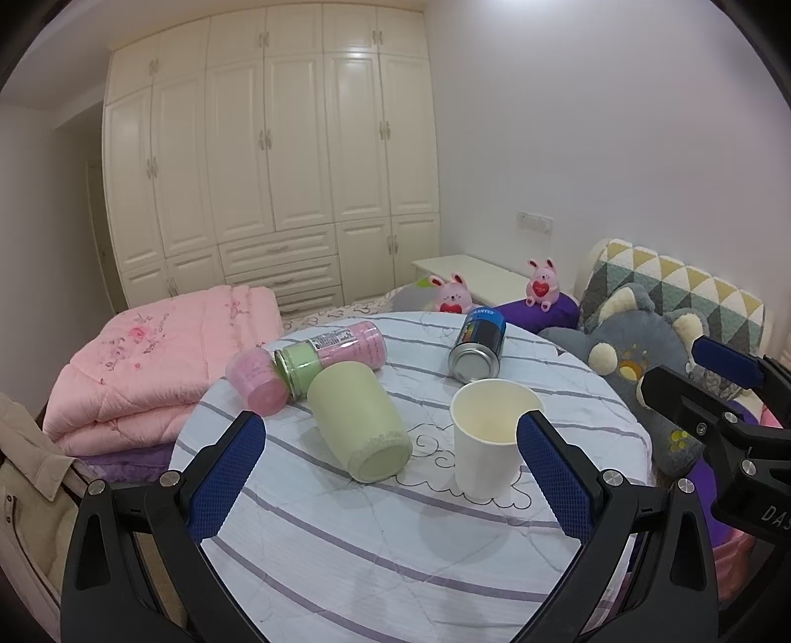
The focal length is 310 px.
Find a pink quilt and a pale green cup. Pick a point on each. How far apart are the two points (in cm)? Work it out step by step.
Pink quilt: at (130, 389), depth ≈ 60.5 cm
Pale green cup: at (358, 420), depth ≈ 24.6 cm
Offset across the image ≈ 69.9 cm
Depth offset = 60.5 − 24.6 = 35.9 cm
Total distance = √(offset across the image² + depth offset²) = √(69.9² + 35.9²) = 78.6 cm
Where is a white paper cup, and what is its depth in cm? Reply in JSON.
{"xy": [487, 409], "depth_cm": 23.5}
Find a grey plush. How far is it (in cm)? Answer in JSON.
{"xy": [643, 340], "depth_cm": 58.5}
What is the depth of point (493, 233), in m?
1.64
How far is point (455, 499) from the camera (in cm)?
22.5
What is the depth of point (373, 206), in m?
1.96
